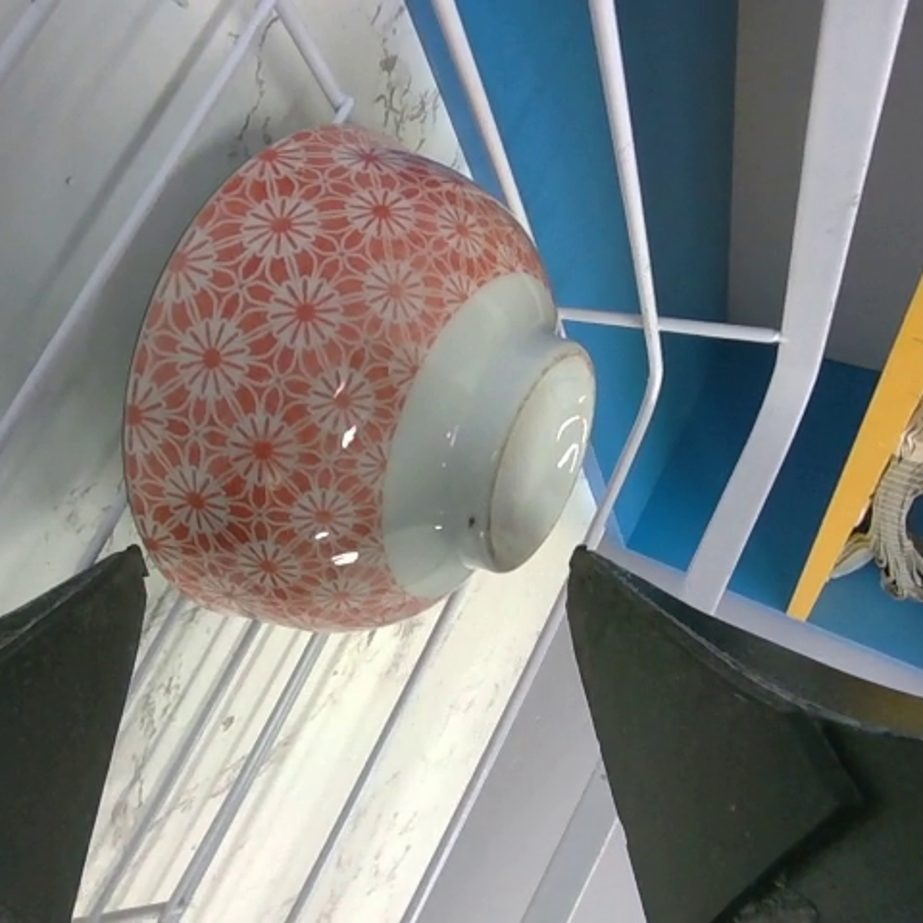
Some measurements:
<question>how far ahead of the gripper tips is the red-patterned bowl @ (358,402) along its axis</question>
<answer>0.8 centimeters</answer>
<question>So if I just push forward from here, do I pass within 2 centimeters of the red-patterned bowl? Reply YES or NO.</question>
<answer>NO</answer>
